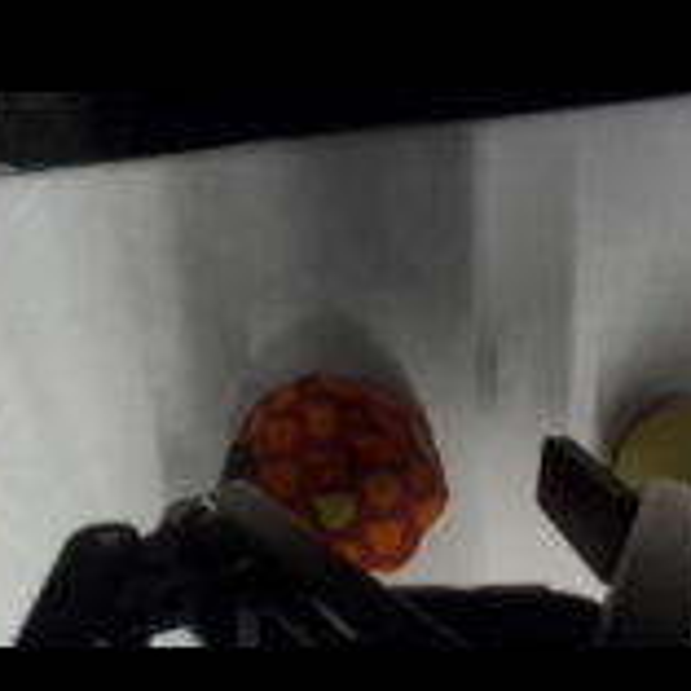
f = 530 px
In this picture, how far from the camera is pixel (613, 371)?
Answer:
21.0 centimeters.
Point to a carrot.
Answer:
Not visible.
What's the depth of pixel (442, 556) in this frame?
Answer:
21.6 centimeters.
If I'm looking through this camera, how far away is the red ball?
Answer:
15.2 centimeters.
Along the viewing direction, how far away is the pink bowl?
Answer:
Not visible.
